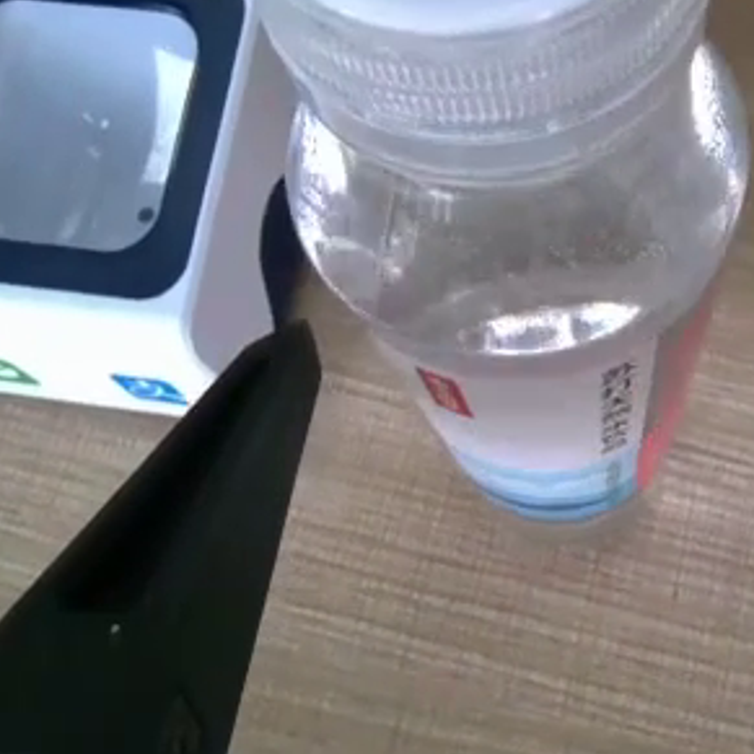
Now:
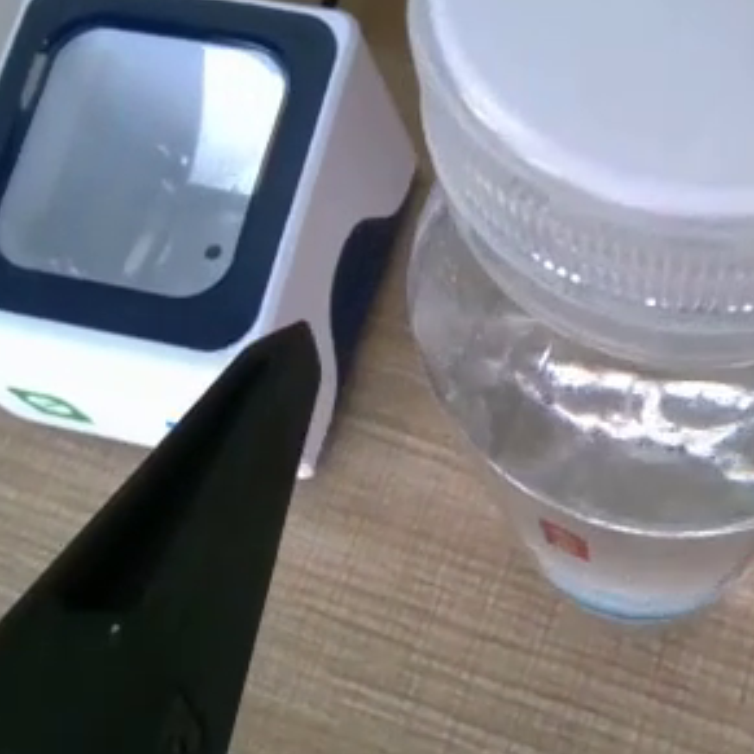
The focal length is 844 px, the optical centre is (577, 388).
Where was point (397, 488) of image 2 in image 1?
[340, 427]
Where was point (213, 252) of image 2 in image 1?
[146, 215]
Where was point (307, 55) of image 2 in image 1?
[214, 13]
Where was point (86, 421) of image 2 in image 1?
[33, 383]
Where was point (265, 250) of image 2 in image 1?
[191, 199]
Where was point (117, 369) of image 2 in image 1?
[57, 323]
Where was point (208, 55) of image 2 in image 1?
[122, 20]
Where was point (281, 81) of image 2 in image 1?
[193, 41]
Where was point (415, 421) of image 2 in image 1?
[352, 363]
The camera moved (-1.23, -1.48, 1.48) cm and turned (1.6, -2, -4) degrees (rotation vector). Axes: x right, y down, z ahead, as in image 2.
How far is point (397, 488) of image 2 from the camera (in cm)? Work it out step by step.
In image 1: (340, 427)
Lens distortion: small
With the camera's turn undone = (340, 427) rotated by (-1.6, 2, 4) degrees = (368, 435)
Disparity in y = 435 - 488 = -53 px
Pixels from centre = 435 - 388 = 47 px
Depth = (focal length * move down - pixels from centre * move ahead) / disparity = (844 * (-1.48) - 47 * 1.48) / (-53) = (-1249.12 - 69.56) / (-53) = -1318.68 / (-53) = 24.9 cm
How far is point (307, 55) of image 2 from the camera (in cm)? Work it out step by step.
In image 1: (214, 13)
Lens distortion: small
With the camera's turn undone = (214, 13) rotated by (-1.6, 2, 4) degrees = (278, 23)
Disparity in y = 23 - 55 = -32 px
Pixels from centre = 23 - 388 = -365 px
Depth = (focal length * move down - pixels from centre * move ahead) / disparity = (844 * (-1.48) - (-365) * 1.48) / (-32) = (-1249.12 - (-540.2)) / (-32) = -708.92 / (-32) = 22.2 cm
